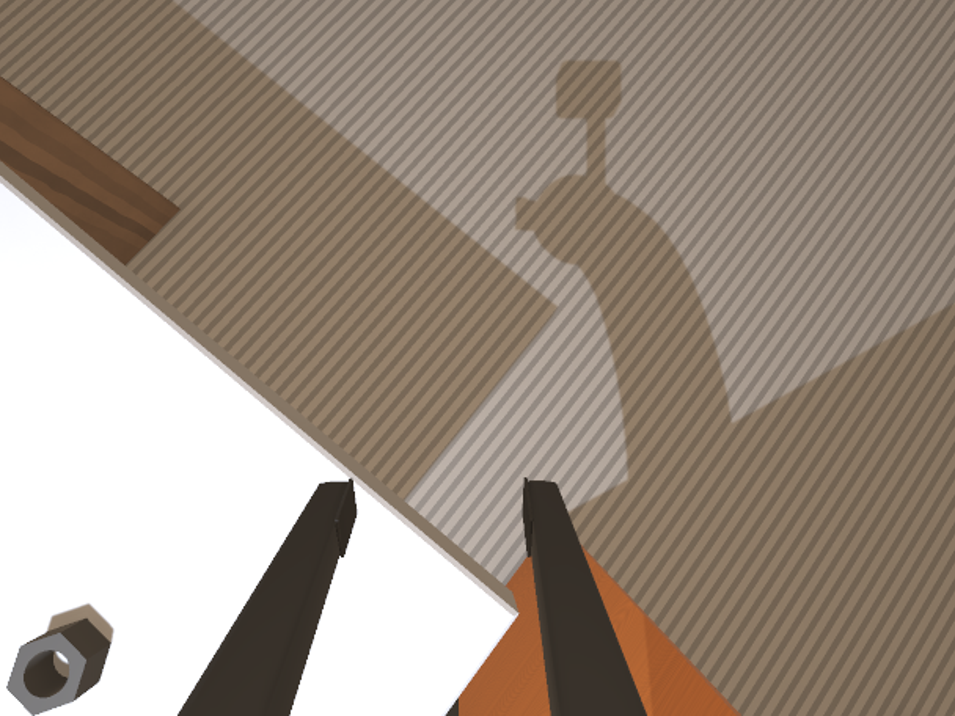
The arm brings its fingertips to the nut by translating the gripper 16.2 cm left, 11.1 cm down and 2.3 cm forward.
To center pixel (76,561) on the tool axis, the gripper moves 15.9 cm left and 8.0 cm down.
The side of the gripper that pixel (201,463) is on is the left.
To reach pixel (390,713), the hand has to go left.
The axial distance from the jaws to pixel (76,561) is 4.9 cm.
Along the gripper's pointing direction, pixel (201,463) lies ahead of the fingertips by 7.3 cm.
